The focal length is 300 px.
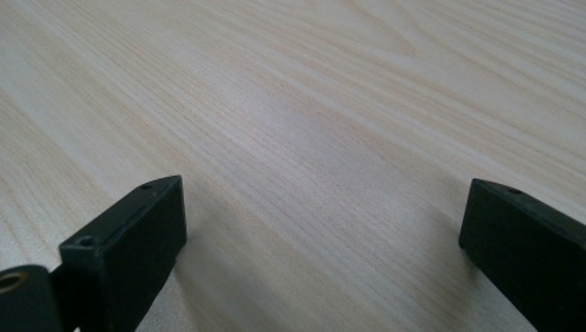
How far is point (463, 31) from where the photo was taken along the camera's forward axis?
0.147 m

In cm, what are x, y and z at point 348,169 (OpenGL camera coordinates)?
(2.1, -0.1, -11.1)

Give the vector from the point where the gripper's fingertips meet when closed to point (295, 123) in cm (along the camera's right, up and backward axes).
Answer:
(-0.8, 2.3, -0.8)

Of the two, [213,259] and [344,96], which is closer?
[213,259]

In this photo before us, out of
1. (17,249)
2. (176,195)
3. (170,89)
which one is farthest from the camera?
(170,89)

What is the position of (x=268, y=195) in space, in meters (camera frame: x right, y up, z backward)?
(-0.008, -0.011, -0.106)

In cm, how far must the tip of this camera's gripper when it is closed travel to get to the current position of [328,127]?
2.3

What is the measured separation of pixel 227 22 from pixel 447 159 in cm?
12.0

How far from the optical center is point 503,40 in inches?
5.65

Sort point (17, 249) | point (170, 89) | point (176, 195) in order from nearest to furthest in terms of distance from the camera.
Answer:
point (176, 195)
point (17, 249)
point (170, 89)

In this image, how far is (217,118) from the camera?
0.399 feet

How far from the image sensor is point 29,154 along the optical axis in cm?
11.4

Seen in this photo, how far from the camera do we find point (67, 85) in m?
0.130

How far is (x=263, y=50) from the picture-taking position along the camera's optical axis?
0.140 metres

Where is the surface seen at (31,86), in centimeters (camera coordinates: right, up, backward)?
(-11.4, 3.5, -13.0)

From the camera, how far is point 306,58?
0.137 metres

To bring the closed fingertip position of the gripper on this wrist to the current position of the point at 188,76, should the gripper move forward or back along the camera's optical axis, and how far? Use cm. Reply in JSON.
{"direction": "forward", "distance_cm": 2.0}

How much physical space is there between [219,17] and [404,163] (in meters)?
0.115

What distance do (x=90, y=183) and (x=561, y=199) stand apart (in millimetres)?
169

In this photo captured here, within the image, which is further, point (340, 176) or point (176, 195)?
point (340, 176)

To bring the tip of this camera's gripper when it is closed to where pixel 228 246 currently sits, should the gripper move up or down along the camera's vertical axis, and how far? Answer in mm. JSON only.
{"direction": "down", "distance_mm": 20}

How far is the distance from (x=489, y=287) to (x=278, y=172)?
77 millimetres

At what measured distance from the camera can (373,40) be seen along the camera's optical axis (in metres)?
0.143

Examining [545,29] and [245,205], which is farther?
[545,29]

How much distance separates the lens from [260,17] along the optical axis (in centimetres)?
15.1

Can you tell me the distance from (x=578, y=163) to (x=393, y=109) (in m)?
0.071

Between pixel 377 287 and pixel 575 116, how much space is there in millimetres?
111
